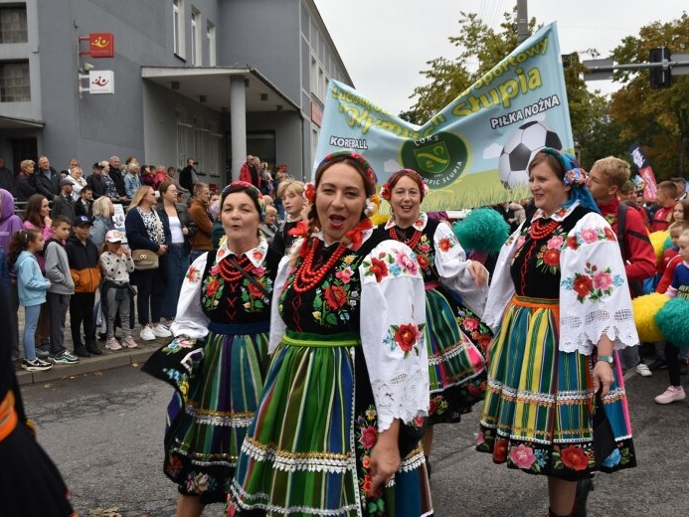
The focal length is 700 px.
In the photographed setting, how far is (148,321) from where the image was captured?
369 inches

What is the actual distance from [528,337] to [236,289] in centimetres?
152

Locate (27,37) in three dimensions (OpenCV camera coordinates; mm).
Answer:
(-7715, -5381, 16944)

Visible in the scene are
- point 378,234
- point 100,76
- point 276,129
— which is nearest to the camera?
point 378,234

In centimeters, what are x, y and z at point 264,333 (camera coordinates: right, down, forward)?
(-40, 38, 351)

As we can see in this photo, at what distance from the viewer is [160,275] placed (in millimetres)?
9344

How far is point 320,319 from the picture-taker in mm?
2682

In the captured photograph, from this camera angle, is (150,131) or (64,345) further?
(150,131)

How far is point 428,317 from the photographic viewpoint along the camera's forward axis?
443cm

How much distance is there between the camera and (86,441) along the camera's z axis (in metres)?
5.42

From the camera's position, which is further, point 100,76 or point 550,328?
point 100,76

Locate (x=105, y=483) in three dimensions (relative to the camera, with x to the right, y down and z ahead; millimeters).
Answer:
(-1557, 1470, 4556)

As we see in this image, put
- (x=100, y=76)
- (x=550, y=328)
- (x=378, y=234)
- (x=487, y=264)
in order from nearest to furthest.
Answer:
(x=378, y=234) → (x=550, y=328) → (x=487, y=264) → (x=100, y=76)

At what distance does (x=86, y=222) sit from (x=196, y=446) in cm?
537

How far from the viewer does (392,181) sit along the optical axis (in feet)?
15.8

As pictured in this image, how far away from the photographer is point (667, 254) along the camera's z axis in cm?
788

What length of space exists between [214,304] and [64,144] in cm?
1489

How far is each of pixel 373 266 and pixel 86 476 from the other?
3119 mm

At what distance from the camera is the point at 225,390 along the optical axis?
3423 mm

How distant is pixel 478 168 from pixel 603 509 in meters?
2.65

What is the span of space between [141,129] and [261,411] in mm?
18929

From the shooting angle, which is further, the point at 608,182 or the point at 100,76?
the point at 100,76

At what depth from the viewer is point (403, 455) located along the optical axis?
8.53ft
